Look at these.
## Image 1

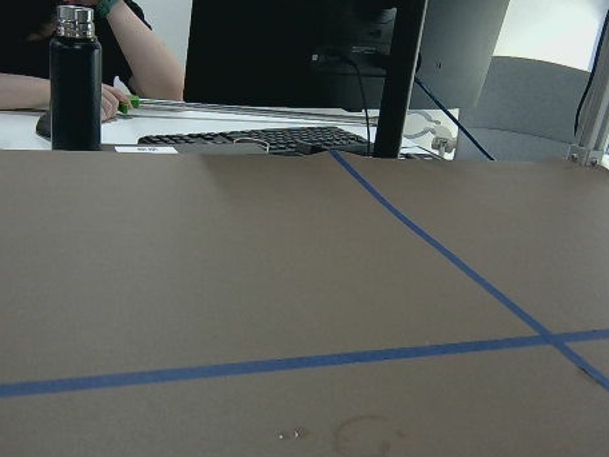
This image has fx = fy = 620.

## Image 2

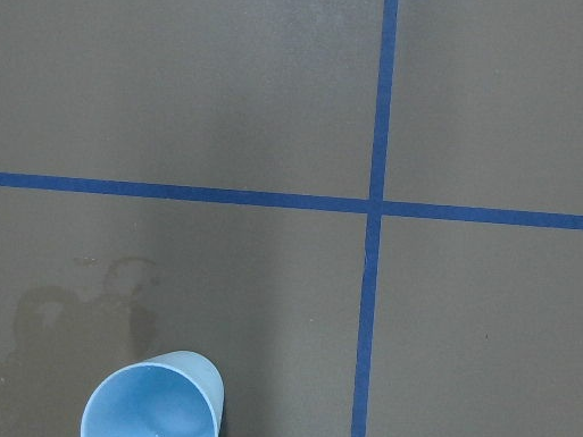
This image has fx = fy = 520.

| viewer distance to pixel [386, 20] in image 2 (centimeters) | 37.6 |
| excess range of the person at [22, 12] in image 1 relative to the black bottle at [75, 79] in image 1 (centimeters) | 28.2 |
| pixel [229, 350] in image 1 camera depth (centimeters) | 35.9 |
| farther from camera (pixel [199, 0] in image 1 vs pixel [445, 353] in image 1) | pixel [199, 0] in image 1 |
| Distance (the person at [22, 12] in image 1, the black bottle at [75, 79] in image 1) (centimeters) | 40.2 |
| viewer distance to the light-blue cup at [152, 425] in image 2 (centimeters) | 35.9 |
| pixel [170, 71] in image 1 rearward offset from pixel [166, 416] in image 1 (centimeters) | 97.9 |
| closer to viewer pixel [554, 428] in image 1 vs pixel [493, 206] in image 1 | pixel [554, 428] in image 1 |
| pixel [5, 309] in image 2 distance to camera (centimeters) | 38.0 |
